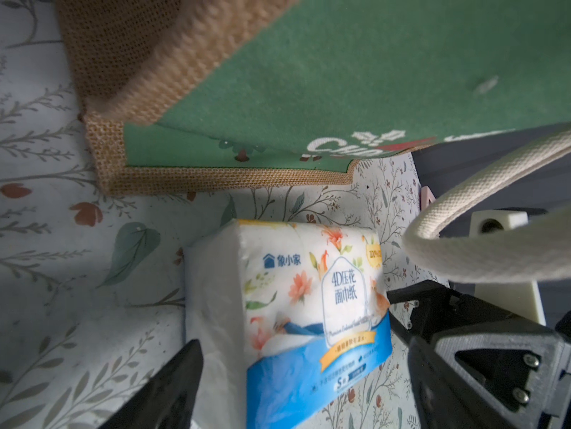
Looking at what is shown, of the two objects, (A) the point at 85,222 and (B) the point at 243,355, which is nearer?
(B) the point at 243,355

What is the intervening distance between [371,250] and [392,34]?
13.0cm

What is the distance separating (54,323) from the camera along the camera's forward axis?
0.363 feet

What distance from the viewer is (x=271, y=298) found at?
0.101m

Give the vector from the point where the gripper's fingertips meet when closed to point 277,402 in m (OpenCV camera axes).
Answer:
(-0.011, 0.020, 0.002)

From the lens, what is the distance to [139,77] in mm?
64

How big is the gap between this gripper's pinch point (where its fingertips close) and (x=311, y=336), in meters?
0.017

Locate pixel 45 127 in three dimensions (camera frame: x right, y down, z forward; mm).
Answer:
(-110, -38, 120)

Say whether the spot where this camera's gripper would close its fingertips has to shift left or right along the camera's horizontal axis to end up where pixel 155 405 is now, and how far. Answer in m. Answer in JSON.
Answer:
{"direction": "left", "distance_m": 0.044}

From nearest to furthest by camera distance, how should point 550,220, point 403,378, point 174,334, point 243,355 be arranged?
1. point 550,220
2. point 243,355
3. point 174,334
4. point 403,378

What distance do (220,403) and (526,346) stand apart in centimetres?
16.8

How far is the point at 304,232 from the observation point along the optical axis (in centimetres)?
12.1

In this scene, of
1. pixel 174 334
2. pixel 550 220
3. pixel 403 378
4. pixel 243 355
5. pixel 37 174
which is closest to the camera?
pixel 550 220

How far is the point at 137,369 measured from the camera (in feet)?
0.415

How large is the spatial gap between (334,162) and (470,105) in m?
0.198

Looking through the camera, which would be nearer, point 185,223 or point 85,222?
point 85,222

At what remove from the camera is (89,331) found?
118 millimetres

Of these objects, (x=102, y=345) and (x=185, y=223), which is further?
(x=185, y=223)

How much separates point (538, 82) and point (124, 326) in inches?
7.16

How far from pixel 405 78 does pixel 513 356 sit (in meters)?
0.174

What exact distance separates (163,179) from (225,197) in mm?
43

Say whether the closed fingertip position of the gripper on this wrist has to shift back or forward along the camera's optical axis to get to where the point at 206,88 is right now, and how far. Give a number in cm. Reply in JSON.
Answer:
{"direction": "back", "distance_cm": 2.5}

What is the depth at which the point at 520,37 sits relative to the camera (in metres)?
0.046

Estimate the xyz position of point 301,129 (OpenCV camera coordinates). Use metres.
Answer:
(0.007, -0.032, 0.097)

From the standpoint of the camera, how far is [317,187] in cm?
25.6

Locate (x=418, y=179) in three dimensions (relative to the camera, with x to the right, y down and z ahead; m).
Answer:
(0.304, -0.075, 0.524)

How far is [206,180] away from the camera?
0.166 metres
